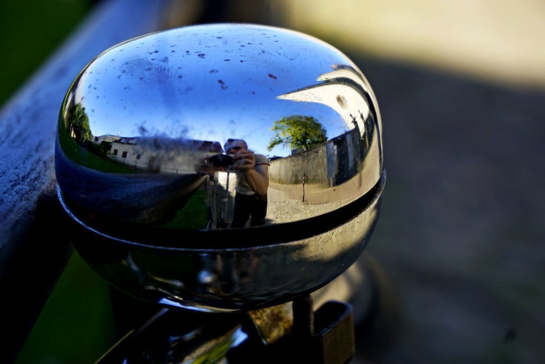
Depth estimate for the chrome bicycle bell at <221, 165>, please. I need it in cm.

15.7 cm

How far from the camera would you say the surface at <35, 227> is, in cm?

17.7 cm

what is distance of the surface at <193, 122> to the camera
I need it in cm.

15.7 cm

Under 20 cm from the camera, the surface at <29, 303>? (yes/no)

yes

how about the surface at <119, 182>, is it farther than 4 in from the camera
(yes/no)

yes

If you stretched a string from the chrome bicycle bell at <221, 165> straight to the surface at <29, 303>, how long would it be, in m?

0.046 m

